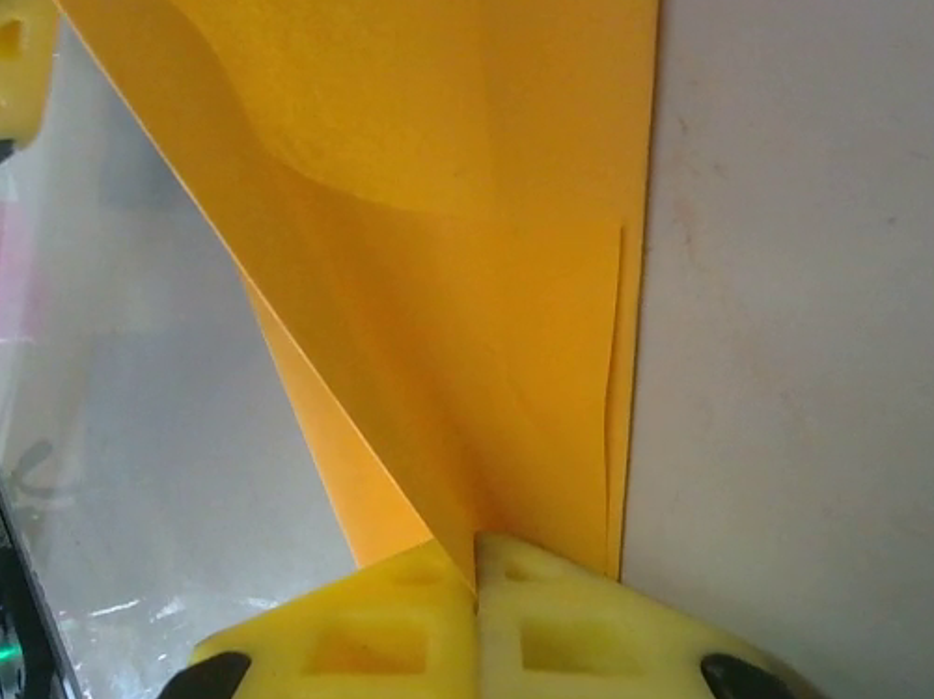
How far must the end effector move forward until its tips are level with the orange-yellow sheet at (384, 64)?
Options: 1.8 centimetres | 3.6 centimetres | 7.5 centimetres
3.6 centimetres
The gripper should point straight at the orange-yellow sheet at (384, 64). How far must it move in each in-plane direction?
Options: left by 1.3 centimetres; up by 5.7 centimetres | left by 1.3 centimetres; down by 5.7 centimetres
left by 1.3 centimetres; up by 5.7 centimetres
